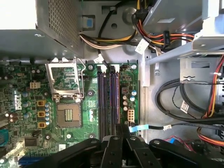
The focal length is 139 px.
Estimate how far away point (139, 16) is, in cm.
17.4
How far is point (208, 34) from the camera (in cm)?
8.7
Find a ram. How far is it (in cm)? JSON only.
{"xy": [112, 98], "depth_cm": 22.8}
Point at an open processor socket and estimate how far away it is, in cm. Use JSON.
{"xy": [68, 113], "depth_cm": 23.3}
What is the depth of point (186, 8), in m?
0.140
